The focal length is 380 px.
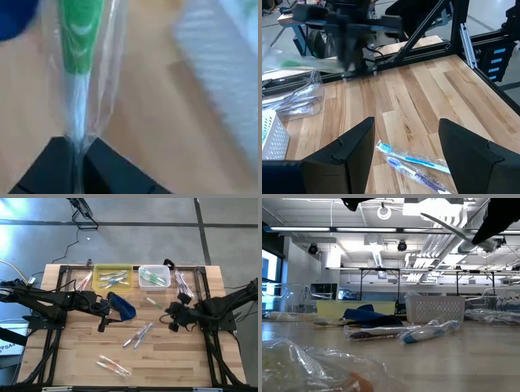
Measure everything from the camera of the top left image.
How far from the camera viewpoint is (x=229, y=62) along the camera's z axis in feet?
1.064

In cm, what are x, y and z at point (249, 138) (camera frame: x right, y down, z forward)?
(9.5, 3.3, 34.1)

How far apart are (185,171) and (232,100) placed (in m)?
0.070

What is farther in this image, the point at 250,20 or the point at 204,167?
the point at 250,20

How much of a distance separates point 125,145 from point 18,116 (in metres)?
0.090

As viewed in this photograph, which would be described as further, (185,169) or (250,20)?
(250,20)

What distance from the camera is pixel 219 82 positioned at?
1.131 feet

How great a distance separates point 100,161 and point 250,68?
24.1 centimetres

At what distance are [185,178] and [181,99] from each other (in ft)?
0.231

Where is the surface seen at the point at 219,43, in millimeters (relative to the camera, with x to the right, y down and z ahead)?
(70, -43, 325)

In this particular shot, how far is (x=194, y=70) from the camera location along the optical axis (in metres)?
0.370

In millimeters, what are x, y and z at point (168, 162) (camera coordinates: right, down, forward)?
(30, 53, 328)

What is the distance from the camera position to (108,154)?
0.092m

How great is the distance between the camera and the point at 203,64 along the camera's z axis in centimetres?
35.4

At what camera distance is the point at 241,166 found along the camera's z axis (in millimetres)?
351

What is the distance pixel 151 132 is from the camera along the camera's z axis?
0.333 meters

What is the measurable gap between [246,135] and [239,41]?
83mm

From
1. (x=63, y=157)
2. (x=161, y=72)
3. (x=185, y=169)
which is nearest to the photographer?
(x=63, y=157)

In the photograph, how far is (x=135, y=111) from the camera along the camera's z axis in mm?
336

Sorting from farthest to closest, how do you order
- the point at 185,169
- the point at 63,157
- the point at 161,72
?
the point at 161,72
the point at 185,169
the point at 63,157

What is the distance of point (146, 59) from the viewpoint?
14.26 inches

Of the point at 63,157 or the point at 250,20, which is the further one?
the point at 250,20

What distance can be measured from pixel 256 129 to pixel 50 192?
283mm
